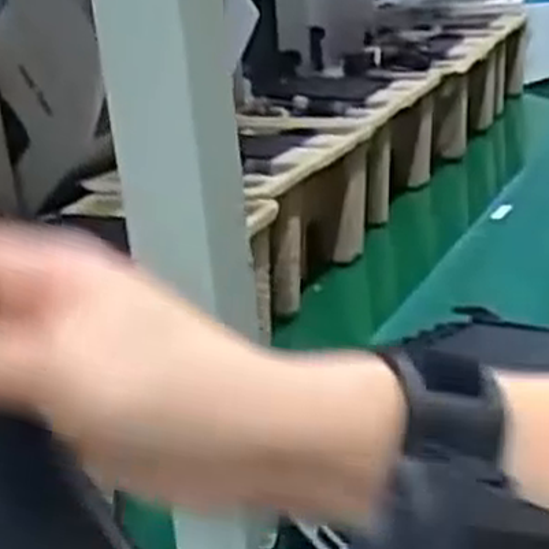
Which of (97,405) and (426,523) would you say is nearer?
(426,523)

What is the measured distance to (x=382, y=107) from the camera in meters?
0.96

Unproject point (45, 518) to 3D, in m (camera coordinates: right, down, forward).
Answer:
(-0.069, 0.073, 0.320)

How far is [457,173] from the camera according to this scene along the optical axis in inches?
46.74

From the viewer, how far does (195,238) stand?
1.519ft

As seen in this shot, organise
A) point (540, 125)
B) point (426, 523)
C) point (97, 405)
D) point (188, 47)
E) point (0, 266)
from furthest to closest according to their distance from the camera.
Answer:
point (540, 125) → point (188, 47) → point (0, 266) → point (97, 405) → point (426, 523)

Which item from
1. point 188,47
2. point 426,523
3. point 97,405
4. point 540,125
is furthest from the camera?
point 540,125

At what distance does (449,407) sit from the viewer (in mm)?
305

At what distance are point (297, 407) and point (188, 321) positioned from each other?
3.8cm

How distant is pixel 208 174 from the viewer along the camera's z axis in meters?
0.44

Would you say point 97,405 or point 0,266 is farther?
point 0,266

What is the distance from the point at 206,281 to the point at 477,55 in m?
0.79

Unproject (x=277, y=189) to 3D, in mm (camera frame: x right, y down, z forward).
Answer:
(2, -57, 722)

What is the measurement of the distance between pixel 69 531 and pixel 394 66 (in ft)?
2.73

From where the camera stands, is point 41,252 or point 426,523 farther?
point 41,252

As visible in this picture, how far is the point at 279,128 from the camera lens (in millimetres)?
907

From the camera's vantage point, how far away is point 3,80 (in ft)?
2.56

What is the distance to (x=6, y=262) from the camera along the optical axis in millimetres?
318

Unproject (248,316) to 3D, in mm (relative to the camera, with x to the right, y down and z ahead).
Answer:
(-11, 19, 472)

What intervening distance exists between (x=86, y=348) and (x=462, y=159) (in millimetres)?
950

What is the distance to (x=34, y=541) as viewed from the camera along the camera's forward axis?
0.32m

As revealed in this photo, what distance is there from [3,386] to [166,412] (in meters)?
0.05

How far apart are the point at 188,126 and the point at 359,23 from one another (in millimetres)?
1089
